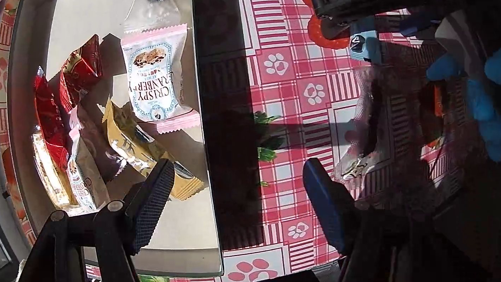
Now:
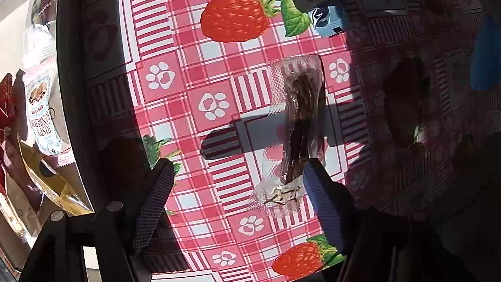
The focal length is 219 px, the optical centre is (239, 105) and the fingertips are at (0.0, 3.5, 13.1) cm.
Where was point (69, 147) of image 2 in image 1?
[188, 112]
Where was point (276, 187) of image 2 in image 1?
[353, 161]
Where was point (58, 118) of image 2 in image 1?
[175, 83]
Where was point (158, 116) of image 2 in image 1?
[271, 96]
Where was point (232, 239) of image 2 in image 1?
[309, 210]
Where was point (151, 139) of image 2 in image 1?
[262, 115]
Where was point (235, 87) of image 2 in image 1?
[329, 82]
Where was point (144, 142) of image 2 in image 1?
[255, 117]
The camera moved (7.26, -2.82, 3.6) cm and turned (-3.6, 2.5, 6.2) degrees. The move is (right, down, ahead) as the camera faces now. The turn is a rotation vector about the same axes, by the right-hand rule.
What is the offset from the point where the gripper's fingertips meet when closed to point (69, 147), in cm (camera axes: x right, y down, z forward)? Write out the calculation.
Same point in image 1: (188, 112)
Lens distortion: too large to triangulate
Estimated depth ≈ 11.9 cm
Right of the camera ≈ -12.0 cm
Down from the camera ≈ 3.0 cm
From the fingertips = (right, down, depth) - fingertips = (-12.0, 3.0, 11.9) - (0.0, 3.5, 13.1) = (-12.0, -0.5, -1.2) cm
Between the fingers? no
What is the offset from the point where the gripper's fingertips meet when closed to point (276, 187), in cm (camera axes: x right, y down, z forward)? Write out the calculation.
Same point in image 1: (353, 161)
Lens distortion: too large to triangulate
Estimated depth ≈ 15.4 cm
Right of the camera ≈ 2.8 cm
Down from the camera ≈ 6.1 cm
From the fingertips = (right, down, depth) - fingertips = (2.8, 6.1, 15.4) - (0.0, 3.5, 13.1) = (2.8, 2.6, 2.3) cm
Between the fingers? no
